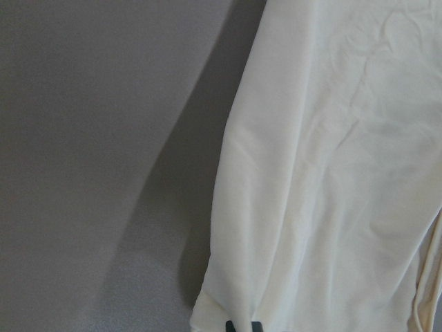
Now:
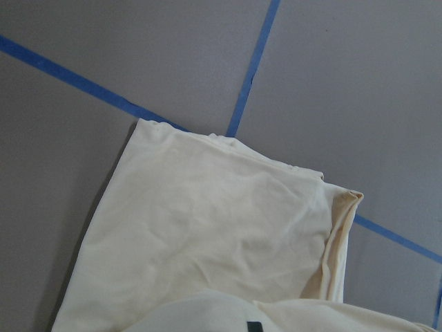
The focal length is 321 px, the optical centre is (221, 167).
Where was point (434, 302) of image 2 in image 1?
out of view
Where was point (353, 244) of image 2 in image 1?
out of view
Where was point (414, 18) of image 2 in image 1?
out of view
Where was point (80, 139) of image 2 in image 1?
out of view
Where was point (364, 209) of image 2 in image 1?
out of view
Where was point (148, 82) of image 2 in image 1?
out of view
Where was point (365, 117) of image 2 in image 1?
out of view
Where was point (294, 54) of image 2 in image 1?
out of view
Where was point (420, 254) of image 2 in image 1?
out of view
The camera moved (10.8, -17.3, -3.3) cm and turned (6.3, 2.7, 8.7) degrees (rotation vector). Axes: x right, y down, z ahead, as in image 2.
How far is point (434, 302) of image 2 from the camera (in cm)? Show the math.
Same point in image 1: out of view, so can't triangulate
Estimated depth ≈ 42.7 cm
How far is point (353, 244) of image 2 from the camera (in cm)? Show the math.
Same point in image 1: out of view, so can't triangulate
Estimated depth ≈ 36.1 cm
